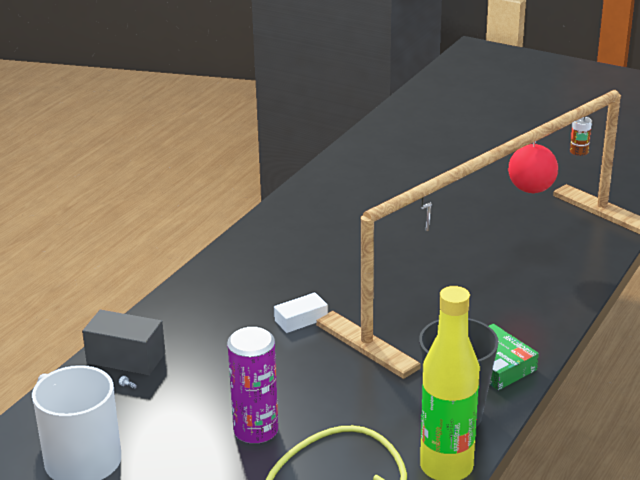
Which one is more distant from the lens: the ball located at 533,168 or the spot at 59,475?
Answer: That's the ball located at 533,168.
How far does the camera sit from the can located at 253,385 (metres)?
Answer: 1.41 meters from the camera.
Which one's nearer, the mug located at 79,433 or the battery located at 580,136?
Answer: The mug is the nearer one.
